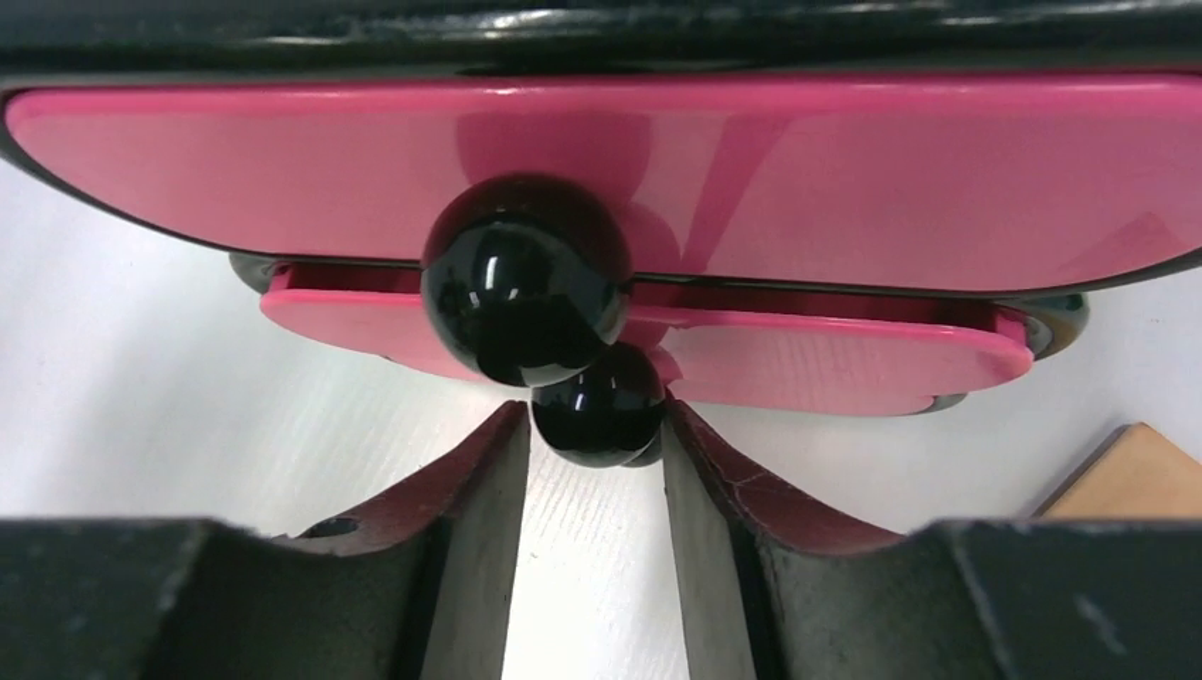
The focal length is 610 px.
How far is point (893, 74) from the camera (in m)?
0.060
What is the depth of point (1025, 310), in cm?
11.2
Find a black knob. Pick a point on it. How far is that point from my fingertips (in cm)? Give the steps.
Where the fingertips would meet: at (591, 411), depth ≈ 15.0 cm
Black knob: at (528, 258), depth ≈ 7.7 cm
Ahead = object depth − fingertip depth = 7.7 − 15.0 = -7.3 cm
Right of the fingertips ≈ -0.7 cm
Down from the fingertips ≈ -2.7 cm
Straight-line distance = √(ahead² + right² + down²) = √((-7.3)² + (-0.7)² + (-2.7)²) = 7.8 cm
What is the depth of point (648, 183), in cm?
8.1
